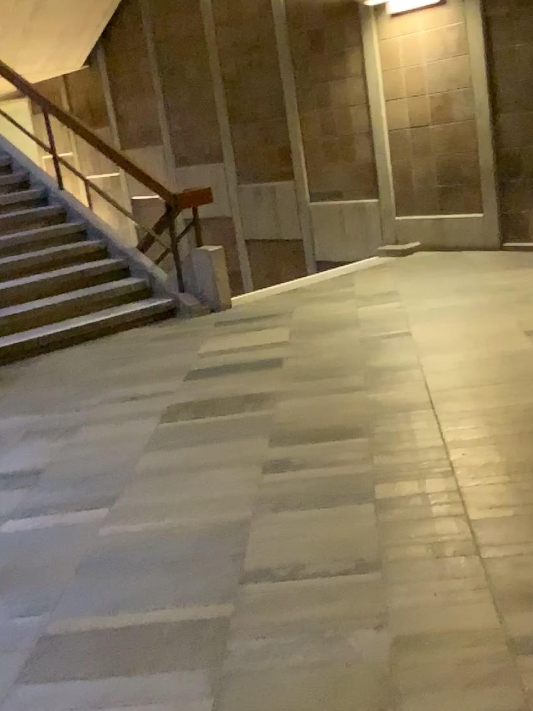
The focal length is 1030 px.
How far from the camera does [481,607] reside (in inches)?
112

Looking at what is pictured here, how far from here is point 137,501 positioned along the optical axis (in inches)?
160

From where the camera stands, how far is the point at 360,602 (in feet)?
9.76

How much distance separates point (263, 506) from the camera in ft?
12.6

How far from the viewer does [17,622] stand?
3.18 metres

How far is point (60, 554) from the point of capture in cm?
366

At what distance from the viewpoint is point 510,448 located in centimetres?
401

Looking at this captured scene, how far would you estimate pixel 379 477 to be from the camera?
12.9 feet

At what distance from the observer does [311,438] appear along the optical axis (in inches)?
178
